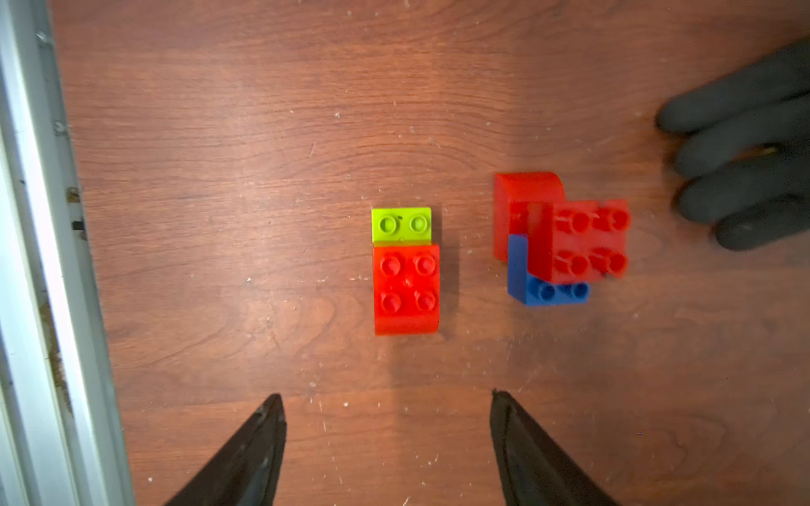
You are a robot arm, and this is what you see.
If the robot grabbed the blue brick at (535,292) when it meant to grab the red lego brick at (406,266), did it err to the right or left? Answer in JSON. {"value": "right"}
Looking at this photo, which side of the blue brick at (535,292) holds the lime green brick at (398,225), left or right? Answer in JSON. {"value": "left"}
